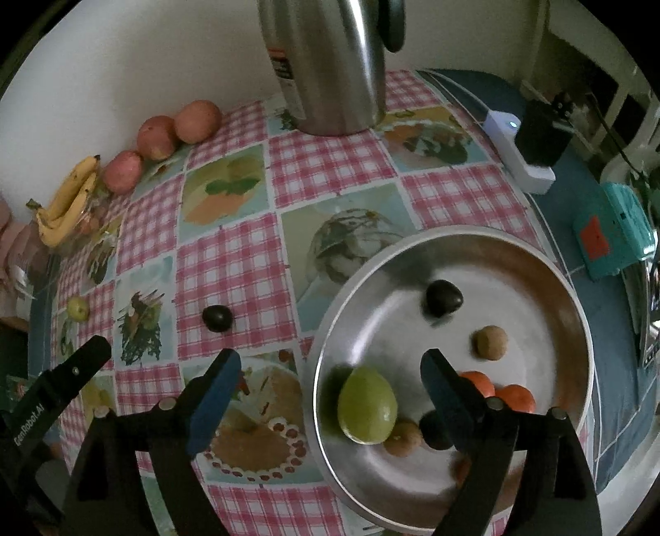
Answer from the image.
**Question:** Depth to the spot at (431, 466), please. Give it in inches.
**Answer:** approximately 5.6 inches

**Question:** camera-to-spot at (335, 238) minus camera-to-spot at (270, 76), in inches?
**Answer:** approximately -3.0 inches

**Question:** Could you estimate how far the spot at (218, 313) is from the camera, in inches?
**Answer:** approximately 7.4 inches

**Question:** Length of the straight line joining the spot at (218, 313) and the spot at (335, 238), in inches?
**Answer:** approximately 4.6 inches

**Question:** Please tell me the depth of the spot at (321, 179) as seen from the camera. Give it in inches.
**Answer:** approximately 9.3 inches

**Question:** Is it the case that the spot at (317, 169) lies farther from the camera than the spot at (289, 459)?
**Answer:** yes

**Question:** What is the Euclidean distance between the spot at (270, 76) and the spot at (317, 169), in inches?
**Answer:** approximately 8.9 inches

